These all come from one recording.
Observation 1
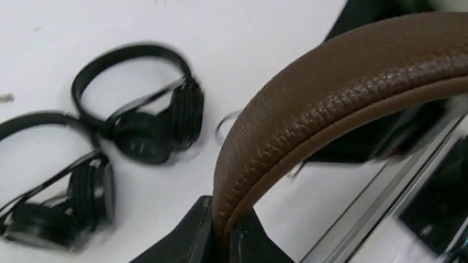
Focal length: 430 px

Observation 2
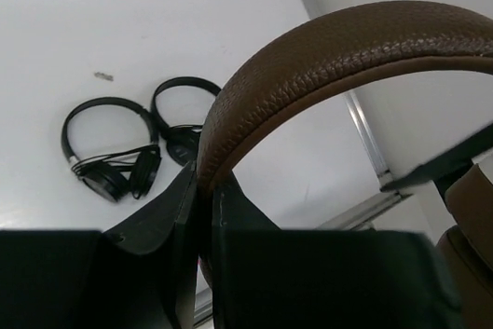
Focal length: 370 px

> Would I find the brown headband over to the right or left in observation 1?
Right.
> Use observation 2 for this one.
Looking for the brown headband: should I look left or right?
Right.
